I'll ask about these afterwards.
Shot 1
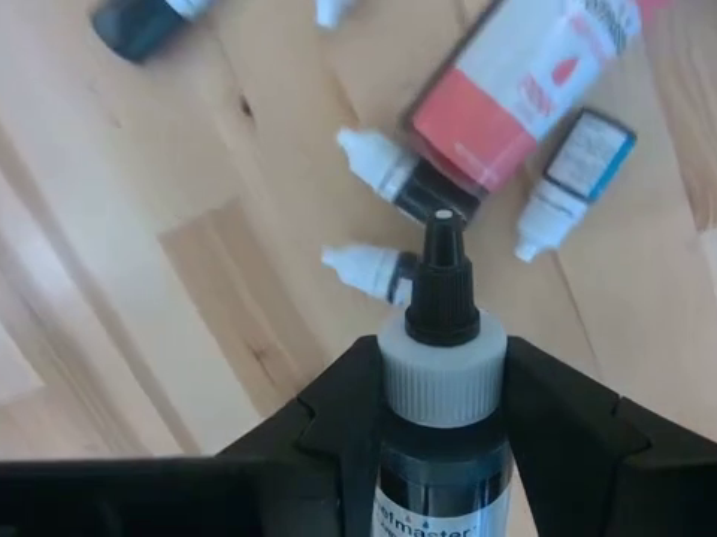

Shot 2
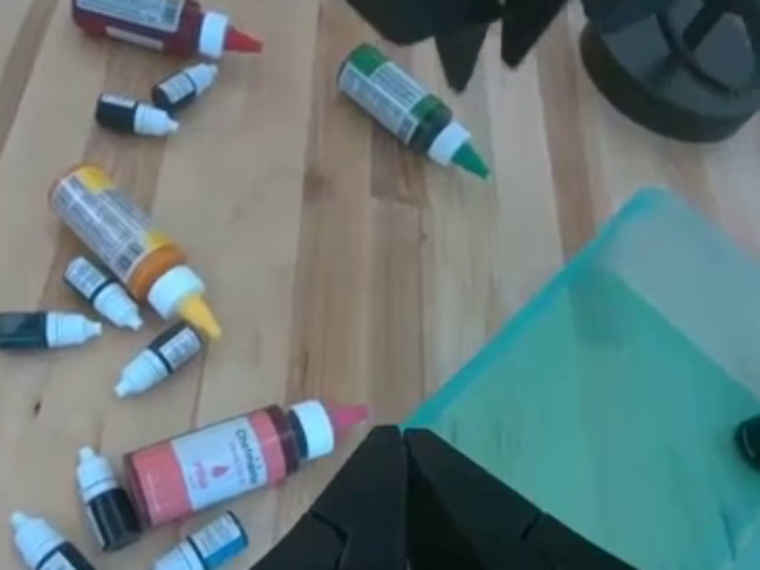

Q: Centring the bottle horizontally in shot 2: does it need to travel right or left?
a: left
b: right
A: b
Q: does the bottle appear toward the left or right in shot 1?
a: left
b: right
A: b
